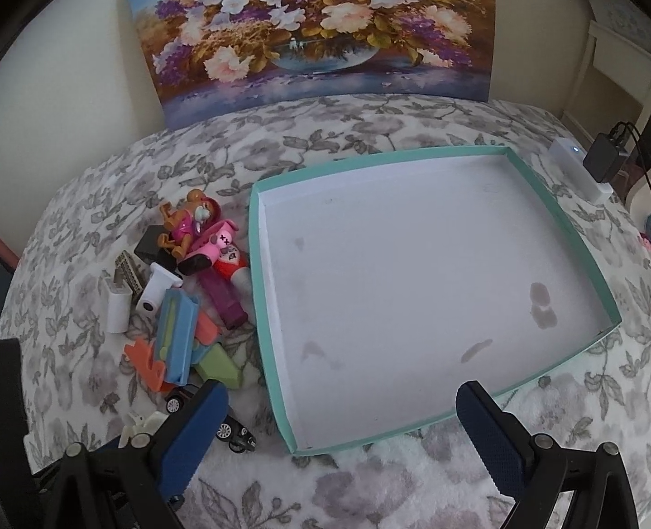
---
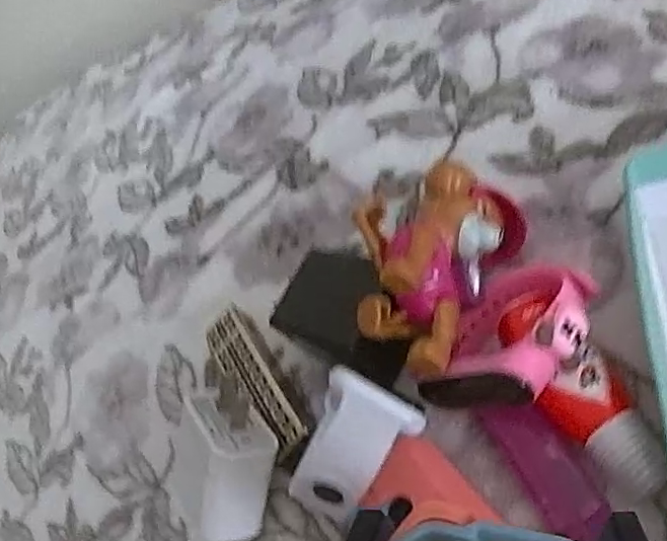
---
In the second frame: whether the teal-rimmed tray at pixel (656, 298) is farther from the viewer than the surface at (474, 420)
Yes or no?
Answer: No.
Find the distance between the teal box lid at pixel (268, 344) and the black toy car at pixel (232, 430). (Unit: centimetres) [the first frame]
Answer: Straight line: 6.3 centimetres.
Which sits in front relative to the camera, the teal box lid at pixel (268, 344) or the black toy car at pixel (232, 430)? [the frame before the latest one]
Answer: That would be the black toy car.
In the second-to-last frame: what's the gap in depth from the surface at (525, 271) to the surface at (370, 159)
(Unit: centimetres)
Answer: 5.7 centimetres farther.
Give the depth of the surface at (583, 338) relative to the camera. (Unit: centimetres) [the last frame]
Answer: Somewhere near 17.5 centimetres.
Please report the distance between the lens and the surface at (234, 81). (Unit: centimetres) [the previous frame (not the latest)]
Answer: Roughly 39.3 centimetres from the viewpoint.
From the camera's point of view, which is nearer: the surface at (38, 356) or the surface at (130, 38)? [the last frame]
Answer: The nearer one is the surface at (38, 356).
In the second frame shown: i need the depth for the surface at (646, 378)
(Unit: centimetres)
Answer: It's roughly 18.5 centimetres from the lens.
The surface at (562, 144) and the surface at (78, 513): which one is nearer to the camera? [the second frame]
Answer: The surface at (562, 144), it seems.
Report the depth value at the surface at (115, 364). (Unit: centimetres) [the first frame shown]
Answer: Looks like 20.9 centimetres.
